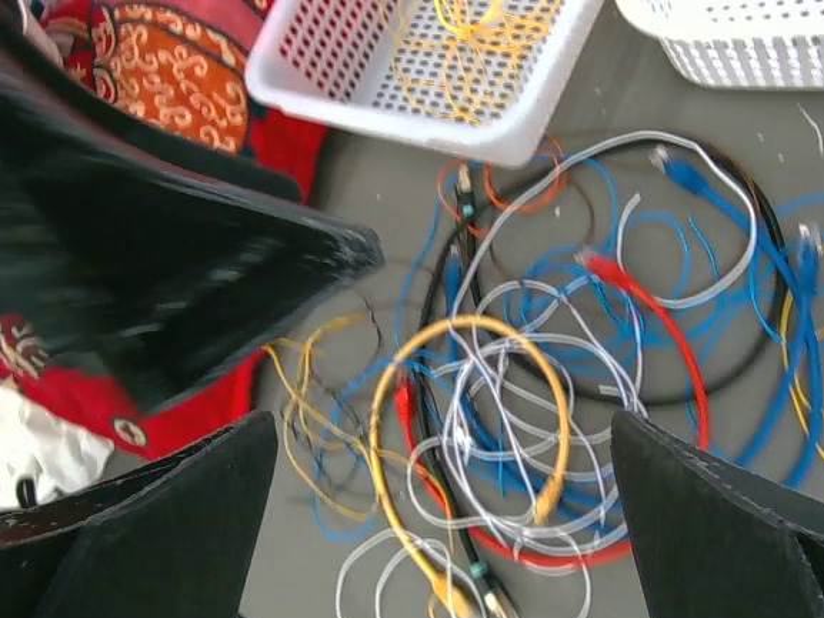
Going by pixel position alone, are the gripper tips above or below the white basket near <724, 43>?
The gripper tips appear below the white basket near <724, 43> in the shot.
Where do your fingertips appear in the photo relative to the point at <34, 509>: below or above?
The fingertips appear above the point at <34, 509> in the photo.
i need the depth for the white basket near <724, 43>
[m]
0.332 m from the camera.
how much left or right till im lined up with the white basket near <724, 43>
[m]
I'd say 0.165 m to the right.
